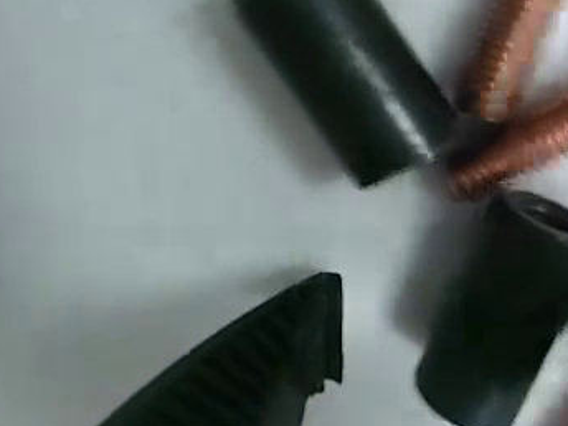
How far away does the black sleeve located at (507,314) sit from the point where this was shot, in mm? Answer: 107 mm.
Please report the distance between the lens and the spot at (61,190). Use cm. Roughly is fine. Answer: 13 cm.
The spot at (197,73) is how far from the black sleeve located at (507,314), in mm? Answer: 61 mm.
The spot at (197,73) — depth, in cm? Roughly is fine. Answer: 12 cm.
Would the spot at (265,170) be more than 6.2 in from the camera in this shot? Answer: No.
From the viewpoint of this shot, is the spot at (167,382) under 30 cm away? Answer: Yes.
